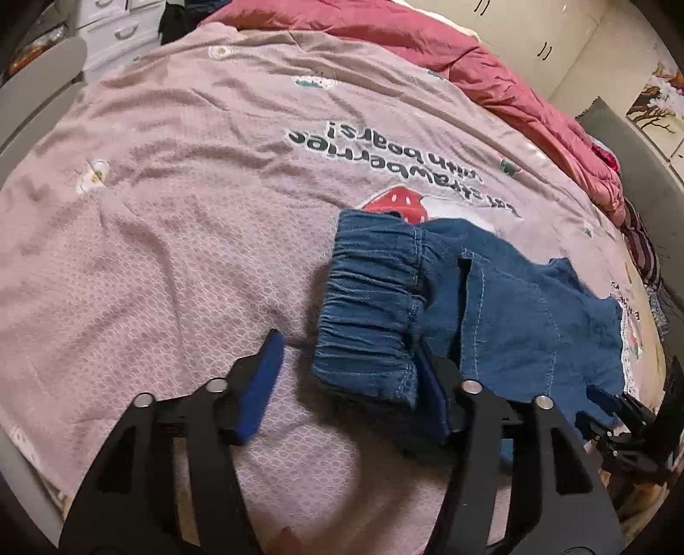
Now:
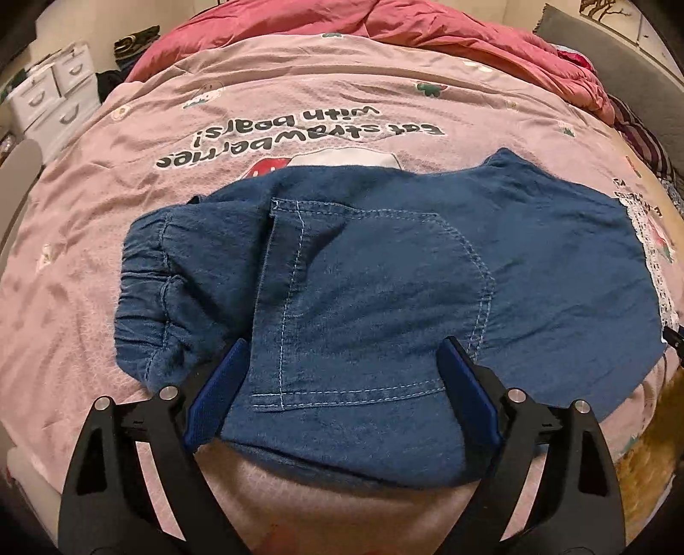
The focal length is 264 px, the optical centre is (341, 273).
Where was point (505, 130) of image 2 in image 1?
[551, 223]
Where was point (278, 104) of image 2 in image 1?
[404, 132]
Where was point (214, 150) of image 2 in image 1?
[350, 152]
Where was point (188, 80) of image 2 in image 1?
[301, 55]
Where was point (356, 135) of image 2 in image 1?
[467, 196]
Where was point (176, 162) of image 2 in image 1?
[310, 144]
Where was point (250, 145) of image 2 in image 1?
[387, 165]
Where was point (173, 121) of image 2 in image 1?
[298, 94]
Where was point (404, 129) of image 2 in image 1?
[496, 203]
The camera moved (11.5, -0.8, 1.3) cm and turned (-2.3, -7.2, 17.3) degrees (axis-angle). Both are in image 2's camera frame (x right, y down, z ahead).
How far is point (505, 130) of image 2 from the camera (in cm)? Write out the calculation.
In image 1: (551, 223)
Lens distortion: too large to triangulate
Depth by eye: about 24.6 cm
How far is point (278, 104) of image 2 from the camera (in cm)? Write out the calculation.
In image 1: (404, 132)
Lens distortion: too large to triangulate
Depth by eye: about 22.5 cm
